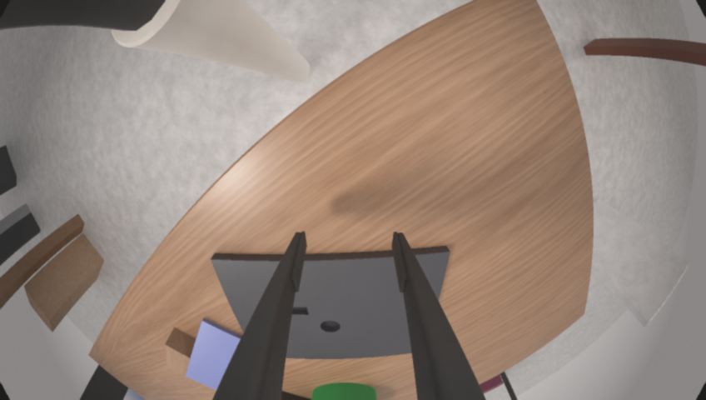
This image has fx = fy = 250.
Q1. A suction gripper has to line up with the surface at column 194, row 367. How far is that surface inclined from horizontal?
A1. around 26°

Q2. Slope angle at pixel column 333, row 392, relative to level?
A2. around 90°

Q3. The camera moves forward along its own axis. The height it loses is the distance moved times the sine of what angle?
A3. around 66°

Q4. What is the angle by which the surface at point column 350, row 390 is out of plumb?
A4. around 0°

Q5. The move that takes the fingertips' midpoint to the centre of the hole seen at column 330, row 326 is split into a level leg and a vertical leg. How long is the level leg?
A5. around 12.6 cm

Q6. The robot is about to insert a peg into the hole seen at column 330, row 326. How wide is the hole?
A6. around 2.1 cm

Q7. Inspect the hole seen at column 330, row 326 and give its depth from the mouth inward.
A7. around 0.8 cm

